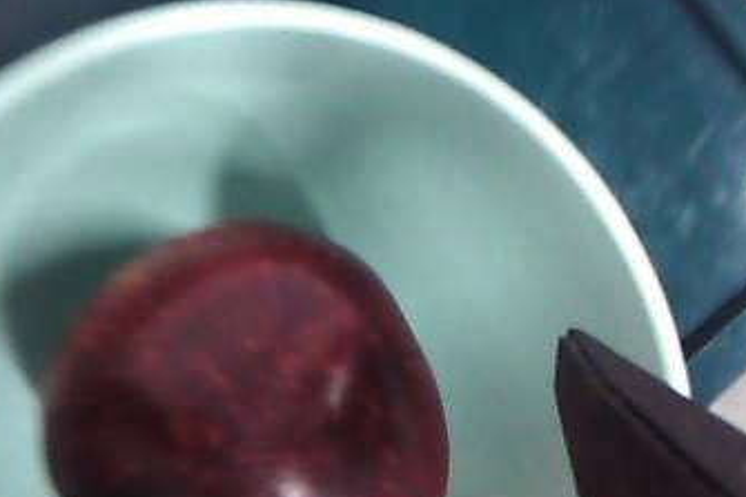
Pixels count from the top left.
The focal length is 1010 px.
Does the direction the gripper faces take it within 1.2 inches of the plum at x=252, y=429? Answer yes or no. yes
